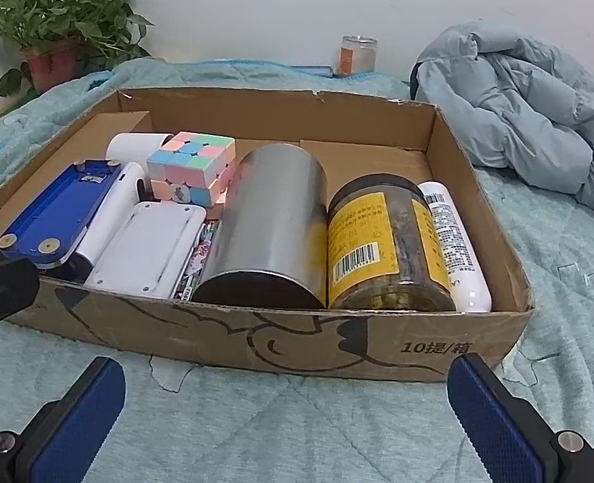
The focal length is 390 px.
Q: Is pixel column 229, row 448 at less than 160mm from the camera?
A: No
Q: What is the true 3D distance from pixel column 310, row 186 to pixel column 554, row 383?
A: Approx. 24.5cm
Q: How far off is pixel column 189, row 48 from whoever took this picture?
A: Approx. 88.9cm
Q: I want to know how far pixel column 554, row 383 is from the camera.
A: Approx. 23.5cm
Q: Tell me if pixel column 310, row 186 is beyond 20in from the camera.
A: No
